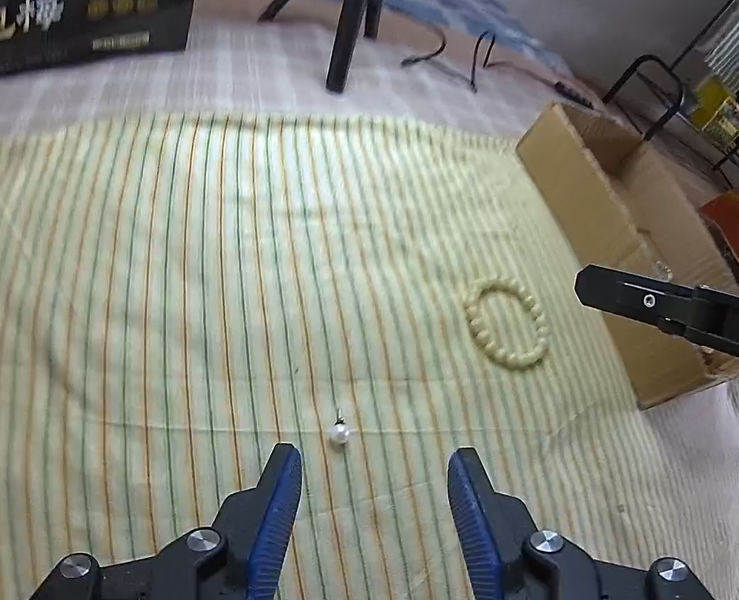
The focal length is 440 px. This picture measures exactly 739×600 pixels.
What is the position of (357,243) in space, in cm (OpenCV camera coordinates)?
(-0.7, -3.1, 24.3)

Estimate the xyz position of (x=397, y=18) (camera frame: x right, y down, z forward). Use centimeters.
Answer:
(3.4, -35.5, 46.6)

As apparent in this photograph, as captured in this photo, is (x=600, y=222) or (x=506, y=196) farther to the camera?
(x=506, y=196)

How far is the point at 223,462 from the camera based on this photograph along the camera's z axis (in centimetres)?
16.1

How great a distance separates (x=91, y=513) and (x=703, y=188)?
270.2 centimetres

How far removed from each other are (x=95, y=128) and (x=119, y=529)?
233mm

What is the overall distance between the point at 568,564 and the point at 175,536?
0.463 feet

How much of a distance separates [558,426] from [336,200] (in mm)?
185

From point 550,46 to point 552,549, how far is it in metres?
2.194

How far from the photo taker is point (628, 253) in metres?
0.266

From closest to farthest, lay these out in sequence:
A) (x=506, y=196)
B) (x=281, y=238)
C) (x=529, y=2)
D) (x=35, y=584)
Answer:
(x=35, y=584) → (x=281, y=238) → (x=506, y=196) → (x=529, y=2)

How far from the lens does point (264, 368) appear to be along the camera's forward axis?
7.42 inches

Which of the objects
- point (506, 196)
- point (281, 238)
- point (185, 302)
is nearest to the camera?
point (185, 302)

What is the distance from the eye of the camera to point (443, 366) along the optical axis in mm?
221

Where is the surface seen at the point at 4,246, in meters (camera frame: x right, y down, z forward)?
(-0.186, -0.034, 0.165)

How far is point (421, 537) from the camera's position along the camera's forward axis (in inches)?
6.76

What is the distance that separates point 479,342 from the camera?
0.236m

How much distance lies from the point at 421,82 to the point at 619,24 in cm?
197.5

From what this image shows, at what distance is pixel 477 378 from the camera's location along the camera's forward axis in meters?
0.225

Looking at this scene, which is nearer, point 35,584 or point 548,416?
point 35,584

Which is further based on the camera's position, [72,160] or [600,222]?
[600,222]

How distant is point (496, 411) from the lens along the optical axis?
219 millimetres

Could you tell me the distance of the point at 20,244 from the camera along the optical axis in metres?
0.170
